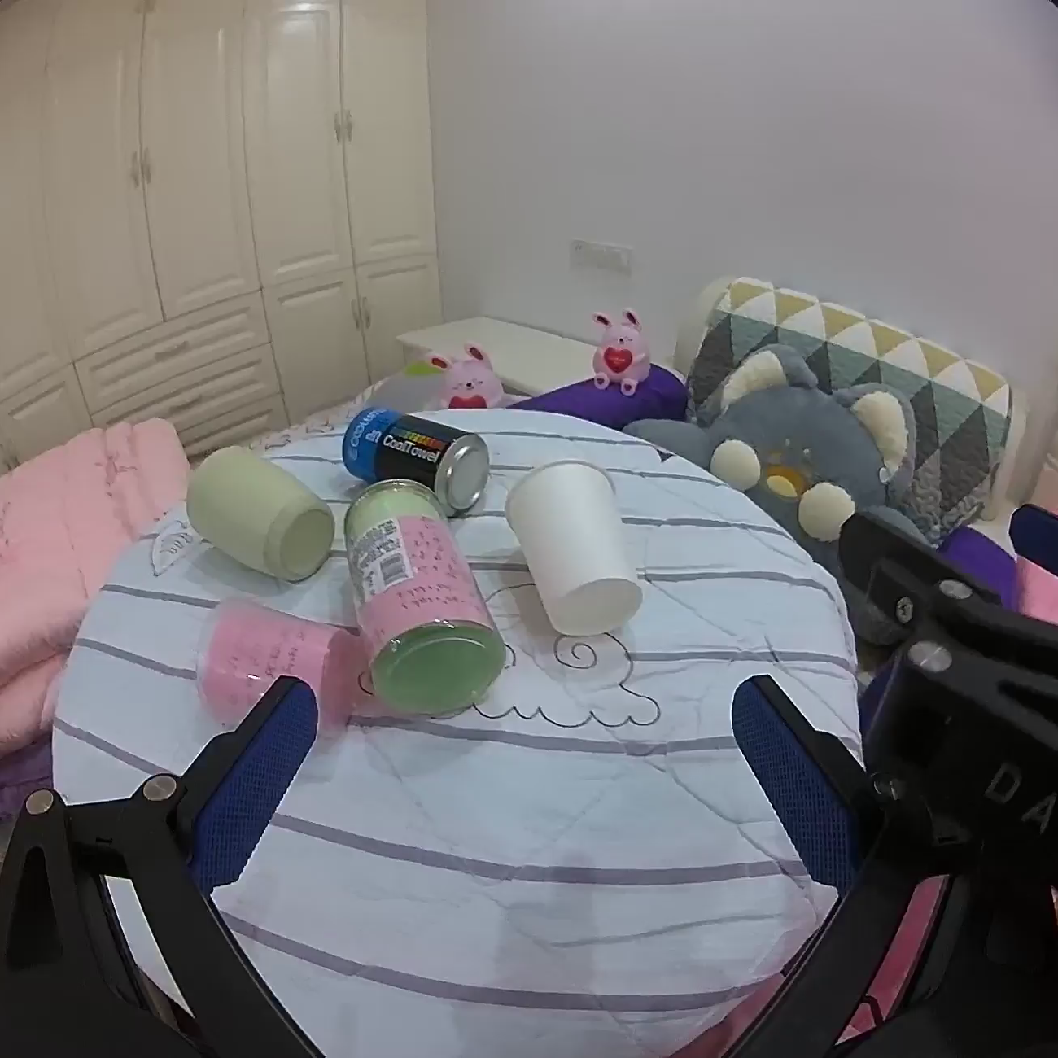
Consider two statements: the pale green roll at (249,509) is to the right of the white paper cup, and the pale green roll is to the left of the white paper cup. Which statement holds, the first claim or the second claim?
The second claim
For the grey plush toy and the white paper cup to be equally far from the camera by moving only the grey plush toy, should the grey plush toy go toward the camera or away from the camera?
Toward the camera
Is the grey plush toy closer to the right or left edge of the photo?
Right
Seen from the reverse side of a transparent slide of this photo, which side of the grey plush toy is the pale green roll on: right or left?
Right
